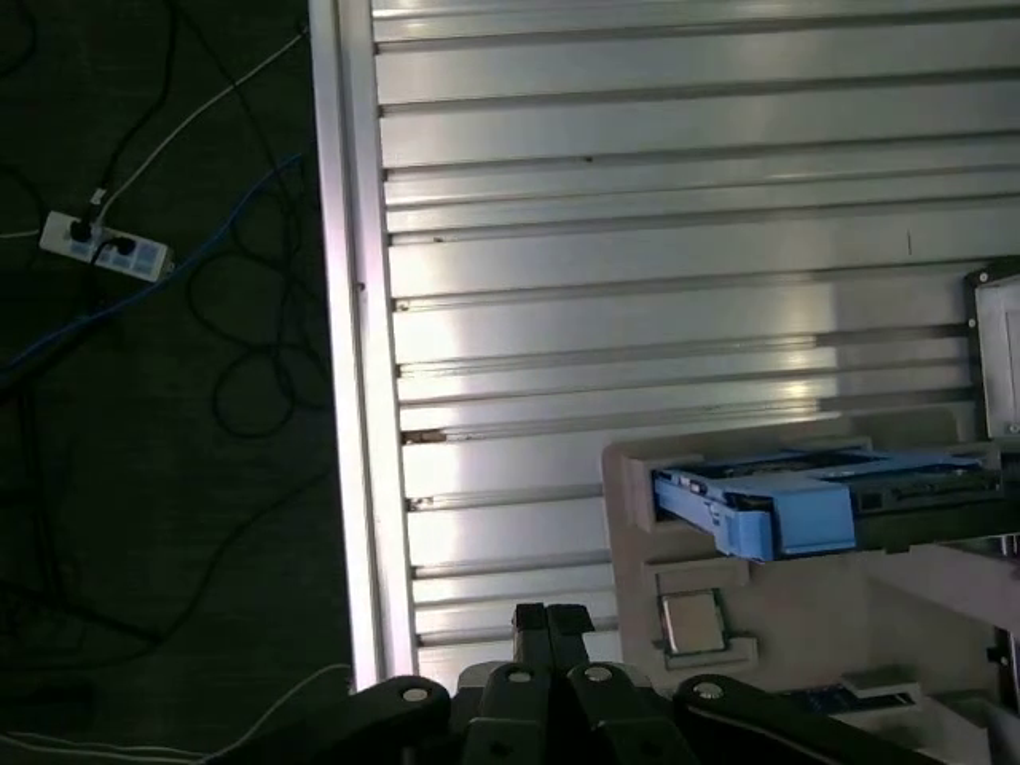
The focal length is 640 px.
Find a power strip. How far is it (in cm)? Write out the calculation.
Pixel: (147, 262)
Opposite edges: (44, 229), (171, 267)
Apparent size = √((171 - 44)² + (267 - 229)²) = 133 px
Physical size ≈ 25.0 cm
Depth = focal length · physical size / apparent size = 640 · 25.0 / 133 = 120.3 cm
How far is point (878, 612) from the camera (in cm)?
37.3
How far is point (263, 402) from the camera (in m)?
1.192
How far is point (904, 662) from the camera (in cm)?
37.2
